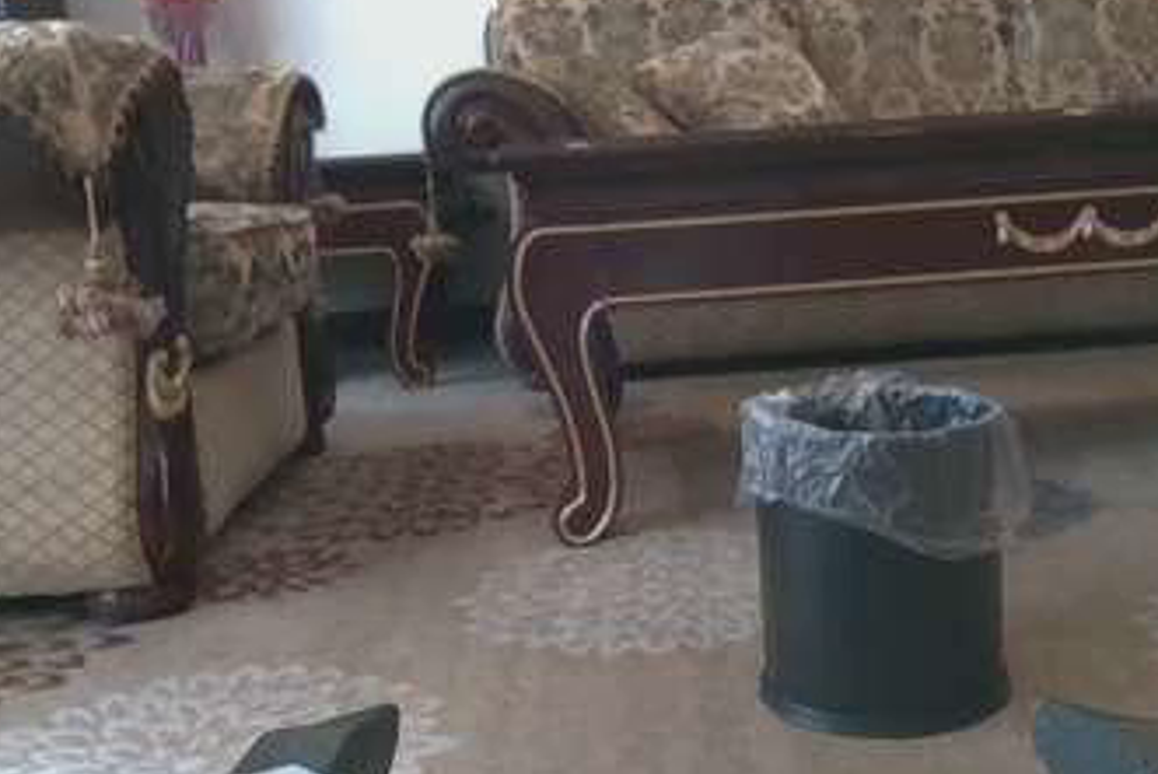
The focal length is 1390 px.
- Please work out how wide the trash bin is. (Unit: centimeters)
= 20.0
- Guess the length of the trash bin. (Unit: centimeters)
= 33.9
- Tell me the distance from the camera to the trash bin. (Unit: centimeters)
= 110.7
